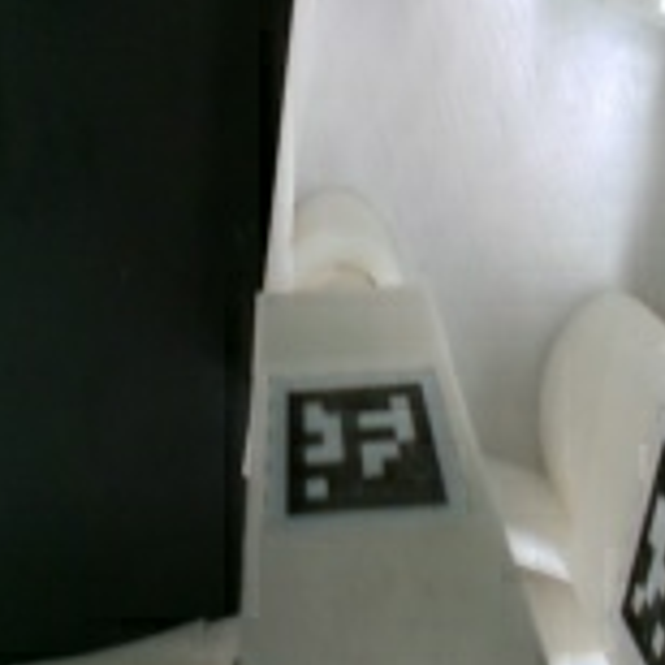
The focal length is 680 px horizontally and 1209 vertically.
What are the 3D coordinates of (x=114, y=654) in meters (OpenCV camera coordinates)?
(-0.056, 0.047, 0.176)

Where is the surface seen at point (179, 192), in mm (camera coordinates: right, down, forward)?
(-36, -19, 161)

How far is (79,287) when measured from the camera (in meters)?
0.16

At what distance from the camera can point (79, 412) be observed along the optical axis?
0.553ft

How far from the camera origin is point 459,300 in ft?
0.55

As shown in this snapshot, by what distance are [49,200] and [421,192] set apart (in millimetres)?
87

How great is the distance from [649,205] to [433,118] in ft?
0.18

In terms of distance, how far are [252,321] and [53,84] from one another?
54mm

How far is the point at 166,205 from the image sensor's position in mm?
162

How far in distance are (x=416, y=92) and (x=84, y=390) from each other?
0.295ft

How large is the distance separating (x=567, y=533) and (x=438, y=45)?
0.07 meters

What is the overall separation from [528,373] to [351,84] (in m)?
0.06

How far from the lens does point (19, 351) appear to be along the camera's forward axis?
166 millimetres

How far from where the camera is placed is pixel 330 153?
0.529 ft

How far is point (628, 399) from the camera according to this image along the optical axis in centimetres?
14.4

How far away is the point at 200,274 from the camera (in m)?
0.16

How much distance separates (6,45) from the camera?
0.15m

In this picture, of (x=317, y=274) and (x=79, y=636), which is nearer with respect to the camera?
(x=317, y=274)

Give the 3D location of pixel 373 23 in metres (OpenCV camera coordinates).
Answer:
(0.009, -0.040, 0.157)

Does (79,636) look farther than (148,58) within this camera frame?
Yes
